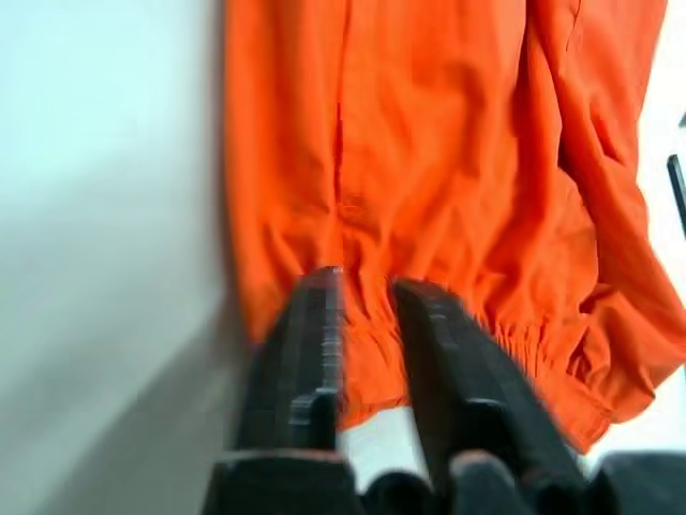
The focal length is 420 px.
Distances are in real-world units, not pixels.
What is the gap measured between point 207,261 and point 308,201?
0.107 ft

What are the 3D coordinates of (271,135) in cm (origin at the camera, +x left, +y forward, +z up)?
(1.8, 11.3, 3.2)

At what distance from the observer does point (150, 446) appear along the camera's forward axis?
10.9cm

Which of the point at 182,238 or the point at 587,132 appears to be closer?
the point at 182,238

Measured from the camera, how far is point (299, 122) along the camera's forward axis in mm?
112

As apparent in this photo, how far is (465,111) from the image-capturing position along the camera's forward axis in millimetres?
154

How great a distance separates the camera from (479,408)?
0.062 meters

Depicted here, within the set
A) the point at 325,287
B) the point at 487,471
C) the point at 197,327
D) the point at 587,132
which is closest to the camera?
the point at 487,471

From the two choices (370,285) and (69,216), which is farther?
(370,285)

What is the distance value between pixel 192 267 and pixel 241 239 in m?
0.016

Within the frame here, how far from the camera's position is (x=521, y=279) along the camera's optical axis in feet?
0.607

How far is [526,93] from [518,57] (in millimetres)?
17

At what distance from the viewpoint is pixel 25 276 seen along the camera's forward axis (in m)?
0.093

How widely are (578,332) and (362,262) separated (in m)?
0.135

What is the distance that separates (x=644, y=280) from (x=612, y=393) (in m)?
0.063

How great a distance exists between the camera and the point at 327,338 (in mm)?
70

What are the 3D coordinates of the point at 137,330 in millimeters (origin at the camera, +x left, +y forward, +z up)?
(51, 107, -19)

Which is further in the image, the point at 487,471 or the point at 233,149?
the point at 233,149

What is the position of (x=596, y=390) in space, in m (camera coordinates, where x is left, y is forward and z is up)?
(-0.131, 0.215, -0.068)

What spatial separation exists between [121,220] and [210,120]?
0.123 feet

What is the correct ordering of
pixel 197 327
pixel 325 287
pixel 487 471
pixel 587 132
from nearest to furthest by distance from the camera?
pixel 487 471 < pixel 325 287 < pixel 197 327 < pixel 587 132

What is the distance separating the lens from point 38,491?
9.5cm

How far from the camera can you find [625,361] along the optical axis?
0.228 m
